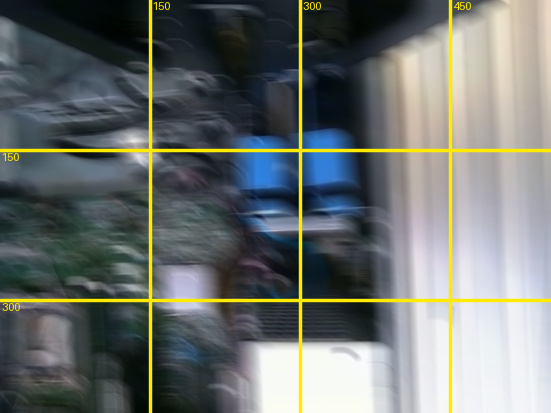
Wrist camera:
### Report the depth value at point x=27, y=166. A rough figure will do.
approximately 0.27 meters

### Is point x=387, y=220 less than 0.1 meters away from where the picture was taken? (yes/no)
no

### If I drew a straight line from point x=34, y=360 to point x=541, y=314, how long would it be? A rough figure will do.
approximately 0.48 meters

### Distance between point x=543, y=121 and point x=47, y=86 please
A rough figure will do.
approximately 0.39 meters

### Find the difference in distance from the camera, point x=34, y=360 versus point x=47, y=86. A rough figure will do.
approximately 0.12 meters

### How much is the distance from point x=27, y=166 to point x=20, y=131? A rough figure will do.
approximately 0.03 meters

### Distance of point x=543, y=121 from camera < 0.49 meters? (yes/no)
yes

